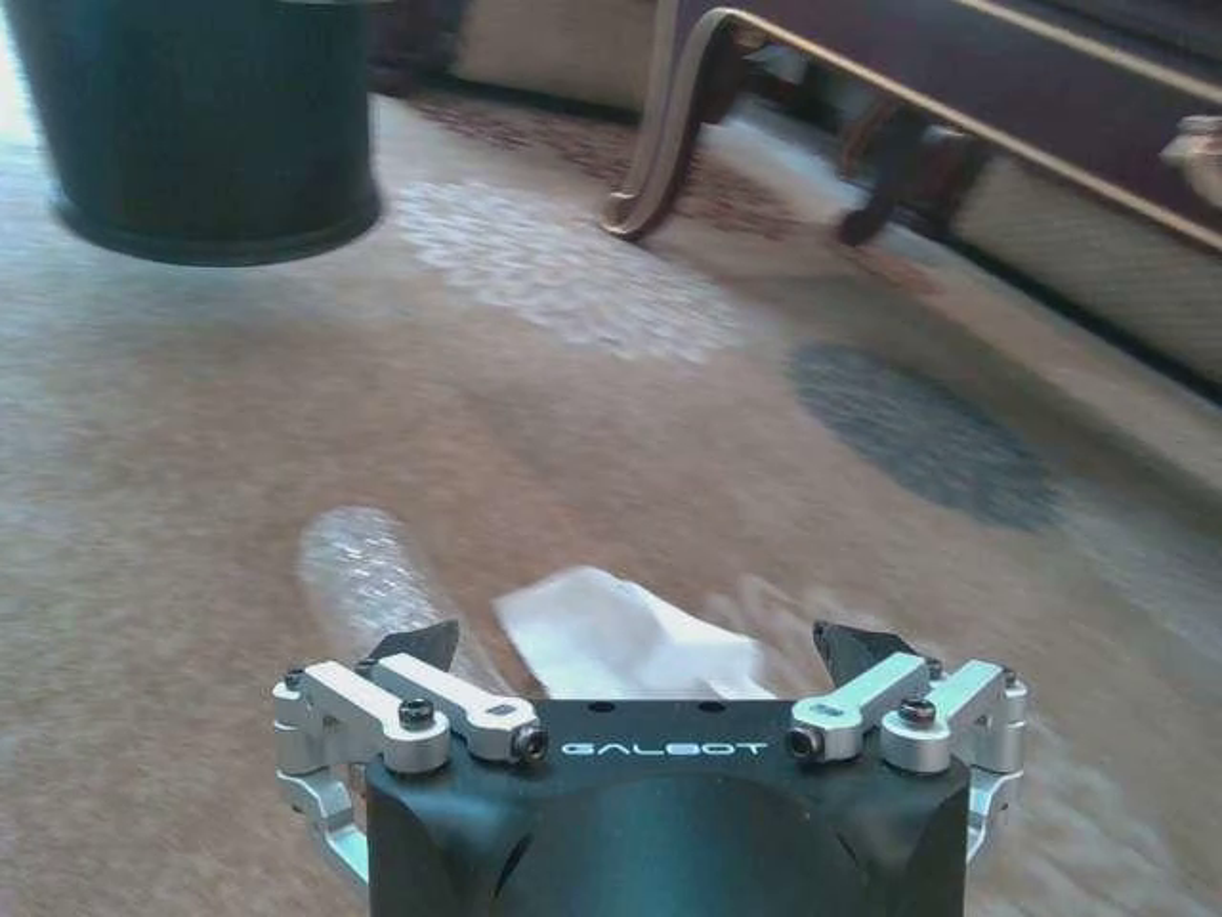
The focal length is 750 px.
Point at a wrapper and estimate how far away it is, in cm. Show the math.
Position in the image: (621, 640)
Opposite edges: (505, 632), (730, 632)
Size in the image = 730 - 505 = 225 px
Real size ≈ 13.4 cm
Distance from the camera = focal length · real size / size in the image = 750 · 13.4 / 225 = 44.7 cm
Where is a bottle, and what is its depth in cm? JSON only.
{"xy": [373, 575], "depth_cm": 38.4}
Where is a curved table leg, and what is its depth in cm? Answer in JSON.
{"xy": [669, 134], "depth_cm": 99.2}
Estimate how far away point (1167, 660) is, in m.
0.694
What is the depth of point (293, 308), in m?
0.640
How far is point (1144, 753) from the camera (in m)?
0.570
